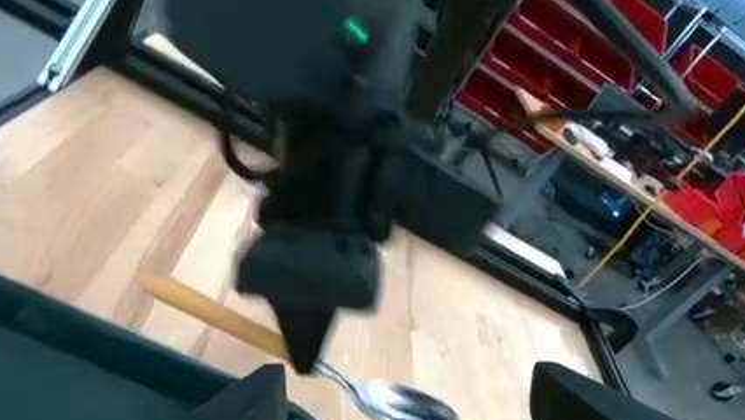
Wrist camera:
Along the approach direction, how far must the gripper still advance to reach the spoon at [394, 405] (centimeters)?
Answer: 18.7 cm
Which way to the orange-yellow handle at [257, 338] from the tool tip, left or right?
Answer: left
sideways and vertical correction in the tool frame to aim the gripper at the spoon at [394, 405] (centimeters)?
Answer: 1.4 cm right, then 12.2 cm down
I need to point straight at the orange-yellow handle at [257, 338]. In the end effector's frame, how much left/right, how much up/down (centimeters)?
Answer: 6.2 cm left, then 7.9 cm down
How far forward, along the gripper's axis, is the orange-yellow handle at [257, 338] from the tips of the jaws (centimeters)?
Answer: 18.6 cm
